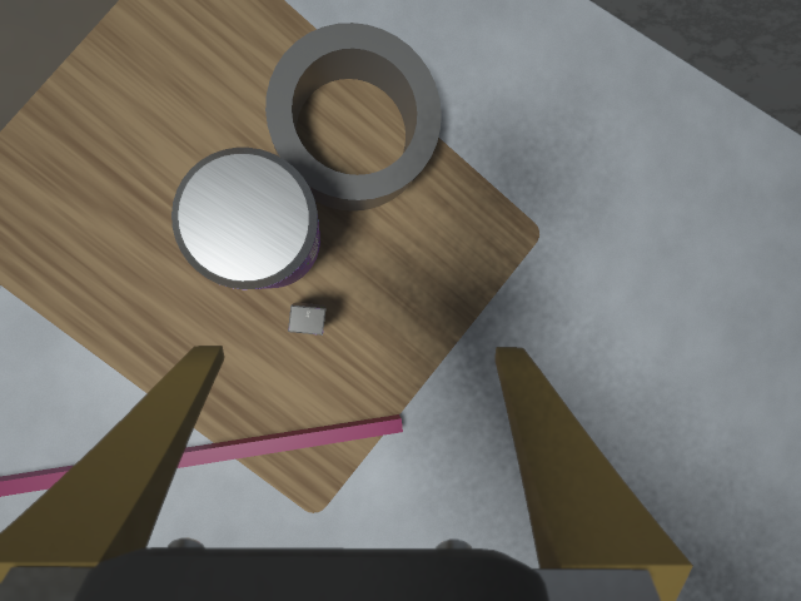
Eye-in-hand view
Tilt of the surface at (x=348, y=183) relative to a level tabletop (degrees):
0
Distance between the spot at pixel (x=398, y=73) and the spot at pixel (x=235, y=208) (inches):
6
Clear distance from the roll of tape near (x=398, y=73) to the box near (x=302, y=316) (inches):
3
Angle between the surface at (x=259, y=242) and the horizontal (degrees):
0
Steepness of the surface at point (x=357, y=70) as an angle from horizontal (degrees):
90
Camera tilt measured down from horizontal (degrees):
82
